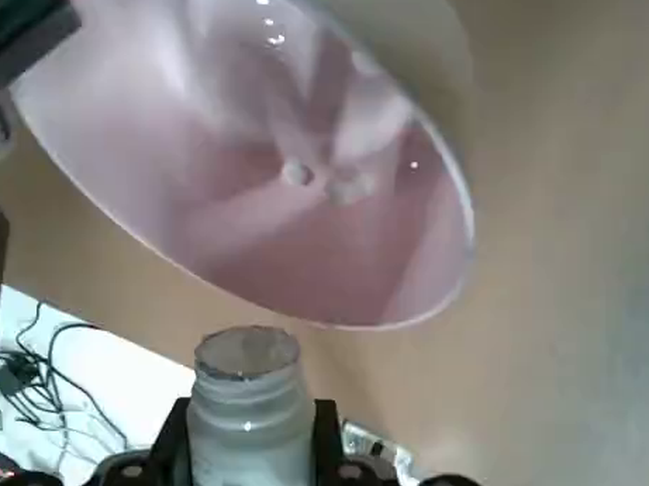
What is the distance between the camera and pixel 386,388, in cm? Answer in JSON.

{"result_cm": 53.9}

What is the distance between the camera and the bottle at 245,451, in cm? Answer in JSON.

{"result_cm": 12.3}

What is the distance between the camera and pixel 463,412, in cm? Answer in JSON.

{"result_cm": 51.5}

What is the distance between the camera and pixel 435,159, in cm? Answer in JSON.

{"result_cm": 24.2}

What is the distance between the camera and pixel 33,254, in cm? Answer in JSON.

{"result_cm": 67.1}

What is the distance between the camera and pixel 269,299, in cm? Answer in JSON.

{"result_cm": 25.4}

